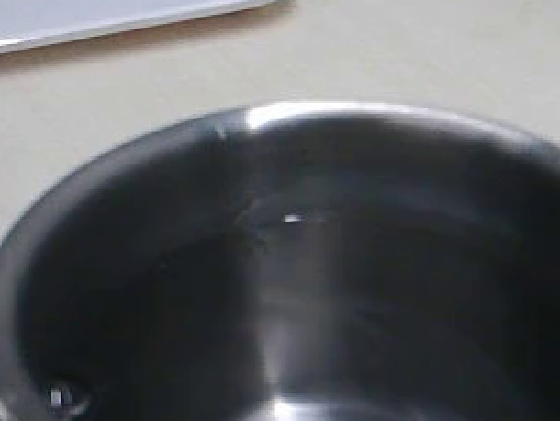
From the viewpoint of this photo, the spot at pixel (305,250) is 141 mm away.
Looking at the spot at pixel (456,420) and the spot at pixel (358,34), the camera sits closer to the spot at pixel (456,420).
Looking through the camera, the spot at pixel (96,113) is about 307 mm away.
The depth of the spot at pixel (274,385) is 147 mm.
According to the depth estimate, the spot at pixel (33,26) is 372 mm from the camera.
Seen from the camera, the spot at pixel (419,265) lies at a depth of 138 mm.
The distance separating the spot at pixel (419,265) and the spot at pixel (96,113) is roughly 193 mm.
